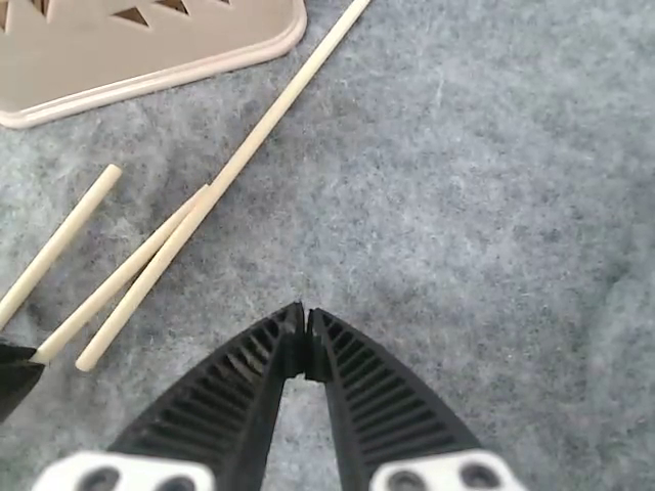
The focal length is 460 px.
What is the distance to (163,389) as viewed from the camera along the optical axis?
0.506 ft

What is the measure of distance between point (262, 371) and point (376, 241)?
0.072 metres

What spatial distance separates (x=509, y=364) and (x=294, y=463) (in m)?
0.072

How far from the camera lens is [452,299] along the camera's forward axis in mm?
151

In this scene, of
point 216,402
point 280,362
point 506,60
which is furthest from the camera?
point 506,60

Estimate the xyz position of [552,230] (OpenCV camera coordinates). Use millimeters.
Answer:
(71, -5, 154)

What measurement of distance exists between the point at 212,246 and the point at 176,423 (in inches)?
3.56

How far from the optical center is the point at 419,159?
0.169 m

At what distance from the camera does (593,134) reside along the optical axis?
0.163 m

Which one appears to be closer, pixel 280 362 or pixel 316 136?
pixel 280 362

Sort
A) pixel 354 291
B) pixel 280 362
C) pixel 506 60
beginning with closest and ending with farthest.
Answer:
pixel 280 362 → pixel 354 291 → pixel 506 60

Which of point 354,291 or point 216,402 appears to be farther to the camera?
point 354,291

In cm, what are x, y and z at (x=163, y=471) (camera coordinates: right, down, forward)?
(-2.7, 3.5, 7.2)

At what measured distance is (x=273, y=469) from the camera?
14.2 cm

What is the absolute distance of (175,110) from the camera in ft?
0.626

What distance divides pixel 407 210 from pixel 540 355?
0.207 ft

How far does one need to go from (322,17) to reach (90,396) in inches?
6.76

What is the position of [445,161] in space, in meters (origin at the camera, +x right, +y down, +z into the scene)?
(0.039, -0.031, 0.168)

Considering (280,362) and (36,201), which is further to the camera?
(36,201)

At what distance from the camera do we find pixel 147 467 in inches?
2.88

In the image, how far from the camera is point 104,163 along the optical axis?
187 mm

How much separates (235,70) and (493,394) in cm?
15.8

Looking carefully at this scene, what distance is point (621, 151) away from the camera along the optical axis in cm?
16.0
